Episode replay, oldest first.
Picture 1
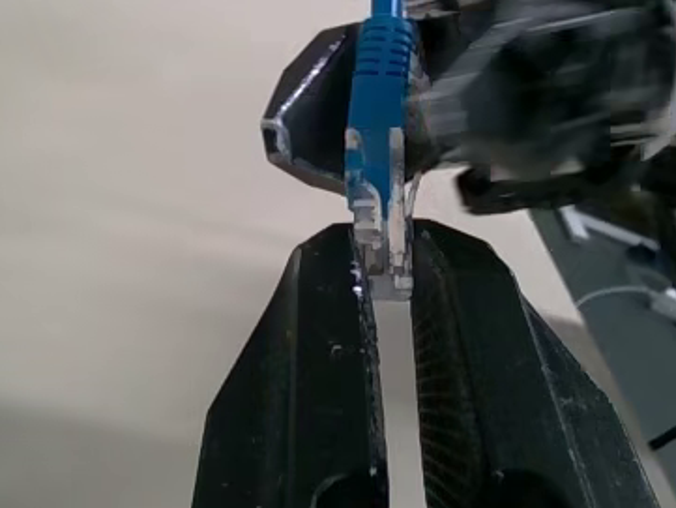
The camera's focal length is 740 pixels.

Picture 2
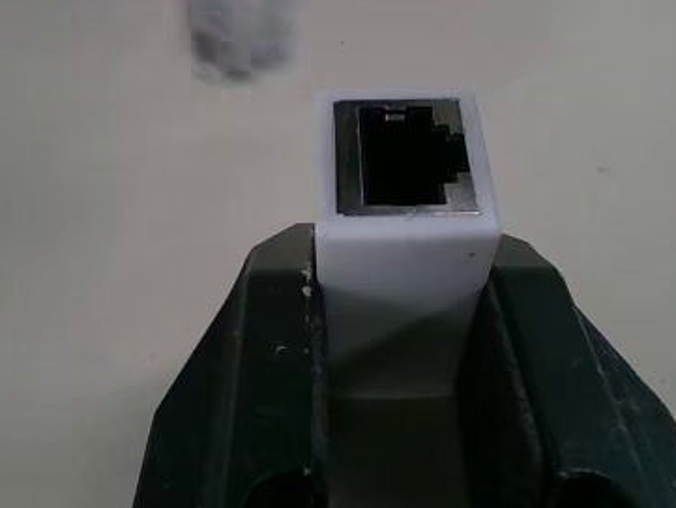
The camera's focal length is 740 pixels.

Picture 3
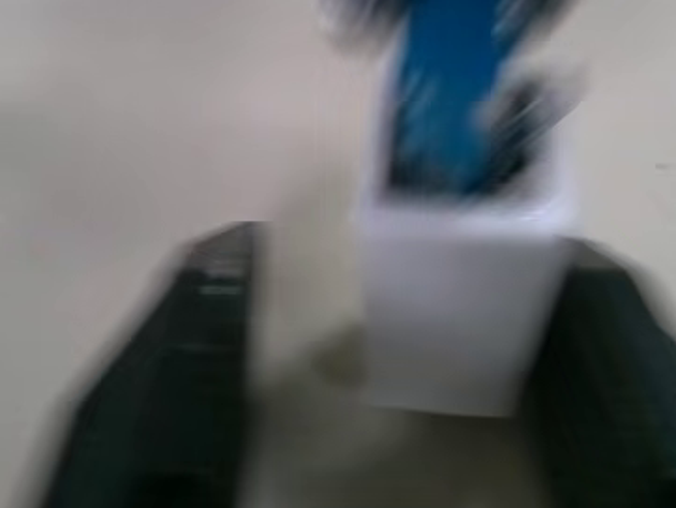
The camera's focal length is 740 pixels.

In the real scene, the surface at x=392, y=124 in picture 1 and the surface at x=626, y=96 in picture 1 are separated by 6.4 centimeters, point to point.
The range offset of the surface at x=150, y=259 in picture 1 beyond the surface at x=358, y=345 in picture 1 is 20.1 centimeters.
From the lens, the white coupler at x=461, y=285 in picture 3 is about 7.8 centimeters away.
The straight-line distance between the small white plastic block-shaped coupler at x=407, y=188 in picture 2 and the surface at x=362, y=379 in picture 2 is 2.3 centimeters.
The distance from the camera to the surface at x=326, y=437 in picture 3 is 8.9 centimeters.
